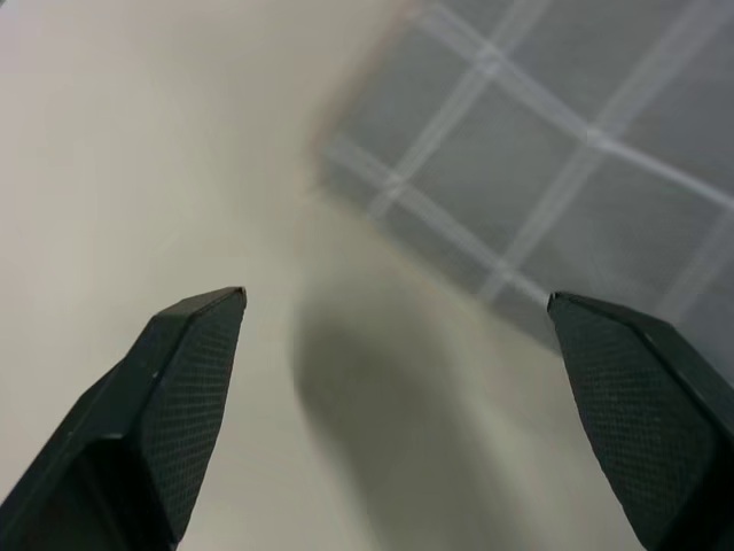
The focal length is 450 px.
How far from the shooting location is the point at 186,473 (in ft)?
0.228

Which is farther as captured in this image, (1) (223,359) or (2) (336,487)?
(2) (336,487)

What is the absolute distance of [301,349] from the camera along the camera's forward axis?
12.8cm

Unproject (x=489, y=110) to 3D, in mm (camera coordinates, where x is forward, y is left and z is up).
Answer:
(119, -33, 45)

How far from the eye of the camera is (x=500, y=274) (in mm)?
120

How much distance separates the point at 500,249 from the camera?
0.119 meters

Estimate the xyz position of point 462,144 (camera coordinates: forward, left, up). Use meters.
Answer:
(0.120, -0.026, 0.036)

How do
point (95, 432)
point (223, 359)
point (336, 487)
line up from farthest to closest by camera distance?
point (336, 487) → point (223, 359) → point (95, 432)

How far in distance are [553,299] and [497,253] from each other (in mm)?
22

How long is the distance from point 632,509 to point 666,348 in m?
0.027

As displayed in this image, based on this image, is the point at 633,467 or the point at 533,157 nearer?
the point at 633,467

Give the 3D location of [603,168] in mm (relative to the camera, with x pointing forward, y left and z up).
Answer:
(112, -59, 28)

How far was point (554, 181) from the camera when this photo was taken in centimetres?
11.5

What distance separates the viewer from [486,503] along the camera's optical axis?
0.117 meters

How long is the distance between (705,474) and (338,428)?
3.36 inches

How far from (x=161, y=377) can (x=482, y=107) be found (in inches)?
3.99

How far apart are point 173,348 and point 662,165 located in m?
0.116

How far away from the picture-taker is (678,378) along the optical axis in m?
0.063

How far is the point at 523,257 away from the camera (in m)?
0.117

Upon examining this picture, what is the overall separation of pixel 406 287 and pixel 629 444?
6.8 centimetres

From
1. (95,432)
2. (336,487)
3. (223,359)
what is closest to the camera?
(95,432)

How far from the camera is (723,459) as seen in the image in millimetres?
55

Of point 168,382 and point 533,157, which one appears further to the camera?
point 533,157
